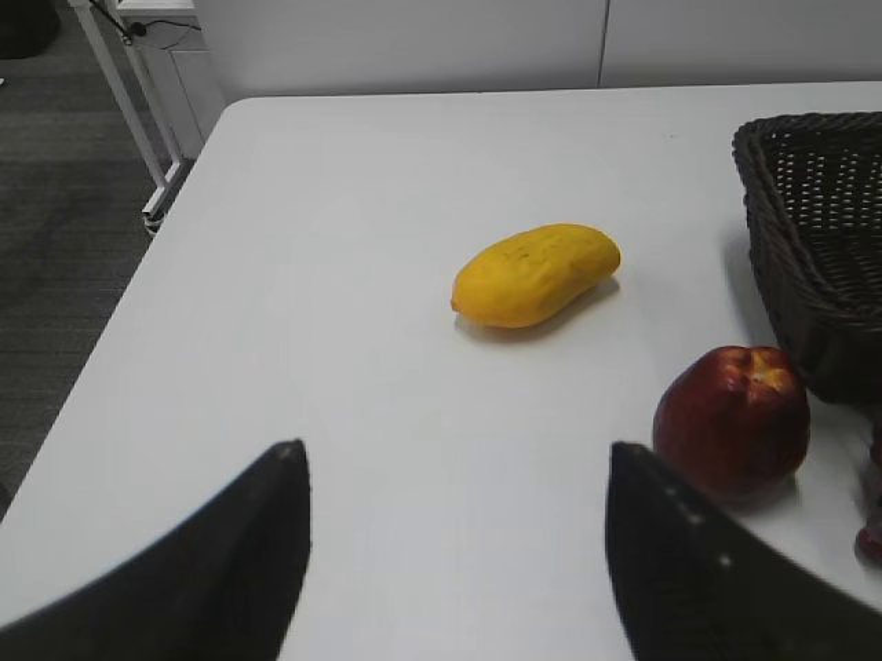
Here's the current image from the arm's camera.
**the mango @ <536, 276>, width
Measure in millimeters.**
roughly 62 mm

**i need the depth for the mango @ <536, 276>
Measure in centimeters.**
roughly 43.8 cm

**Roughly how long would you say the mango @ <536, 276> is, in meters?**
roughly 0.119 m

